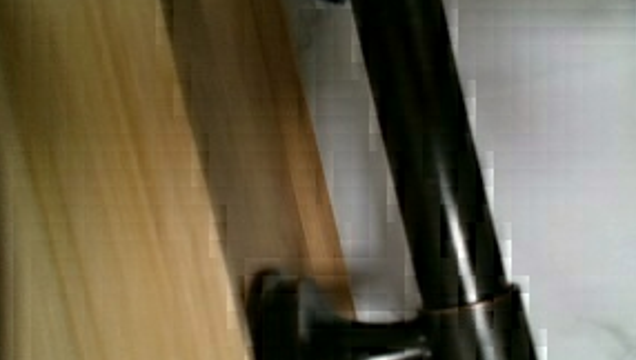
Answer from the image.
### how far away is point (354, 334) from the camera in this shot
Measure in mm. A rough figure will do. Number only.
160

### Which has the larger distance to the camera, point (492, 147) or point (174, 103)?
point (492, 147)

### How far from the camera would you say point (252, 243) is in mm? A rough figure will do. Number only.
166

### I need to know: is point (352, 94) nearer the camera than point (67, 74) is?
No.

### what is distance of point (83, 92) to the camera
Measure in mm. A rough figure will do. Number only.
126

